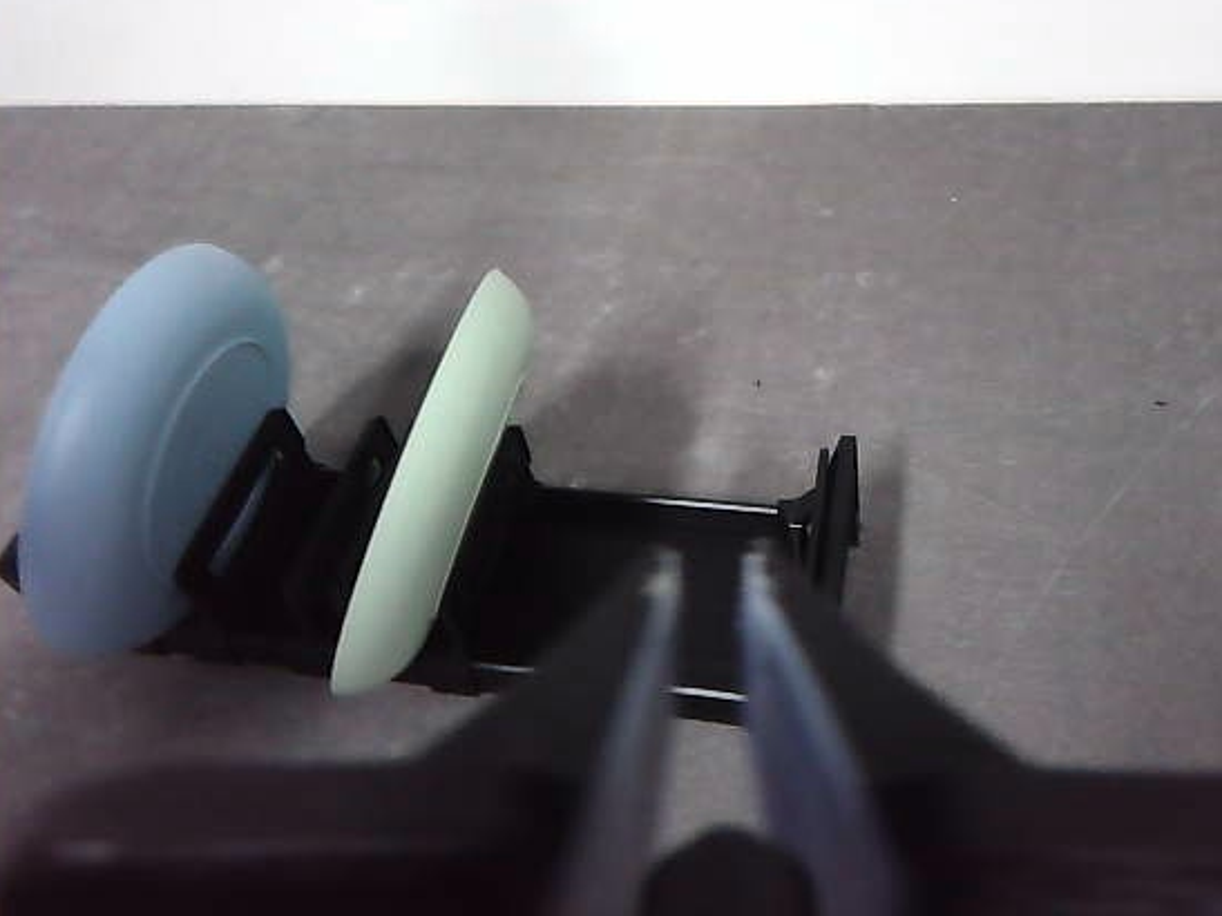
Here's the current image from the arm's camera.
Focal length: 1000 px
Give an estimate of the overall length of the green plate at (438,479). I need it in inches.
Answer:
6.9 in
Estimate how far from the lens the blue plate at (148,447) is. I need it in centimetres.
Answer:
41.5 cm
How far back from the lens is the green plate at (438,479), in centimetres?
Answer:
36.6 cm
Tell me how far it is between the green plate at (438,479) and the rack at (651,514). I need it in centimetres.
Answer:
18.5 cm
